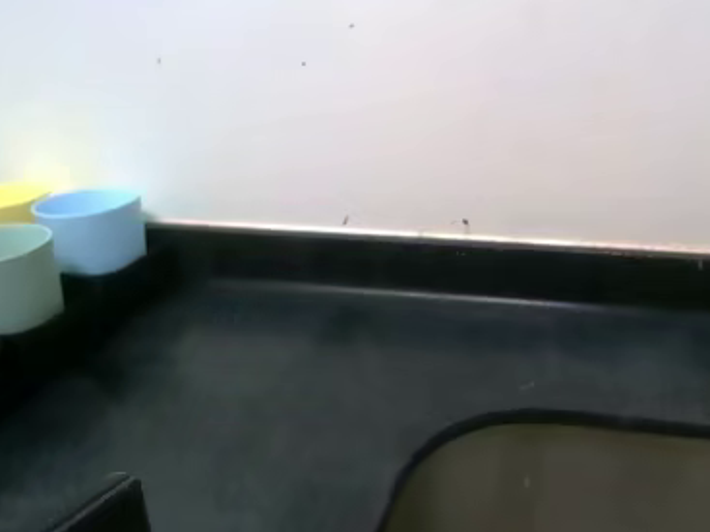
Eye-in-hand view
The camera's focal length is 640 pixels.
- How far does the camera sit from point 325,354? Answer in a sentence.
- Seen from the camera, point 325,354 lies at a depth of 43.9 centimeters.
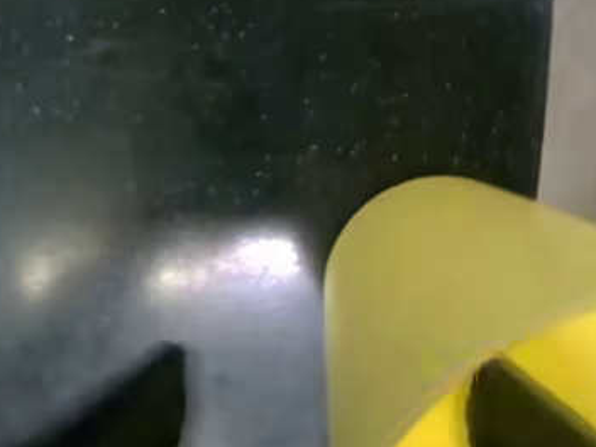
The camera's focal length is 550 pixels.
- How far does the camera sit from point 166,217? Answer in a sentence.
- Seen from the camera, point 166,217 lies at a depth of 13.4 centimeters.
